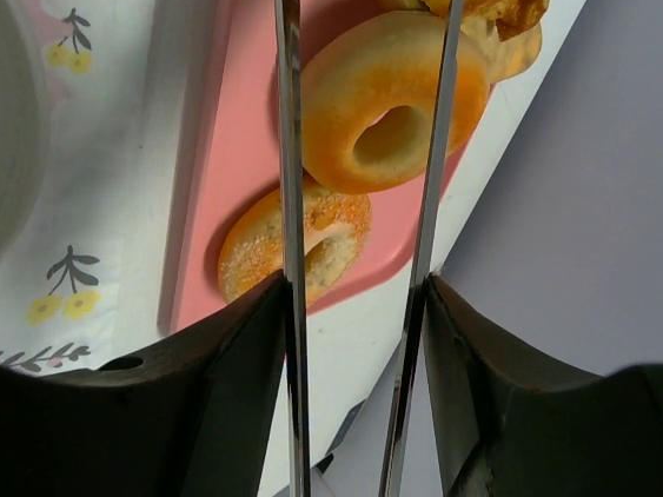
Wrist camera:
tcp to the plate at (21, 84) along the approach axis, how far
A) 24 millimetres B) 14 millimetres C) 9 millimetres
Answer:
A) 24 millimetres
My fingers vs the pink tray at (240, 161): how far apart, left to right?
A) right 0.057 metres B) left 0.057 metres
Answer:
B) left 0.057 metres
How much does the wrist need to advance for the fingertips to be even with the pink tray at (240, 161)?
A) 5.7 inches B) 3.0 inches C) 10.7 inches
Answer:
B) 3.0 inches
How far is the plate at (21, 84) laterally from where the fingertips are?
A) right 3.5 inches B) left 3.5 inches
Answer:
B) left 3.5 inches
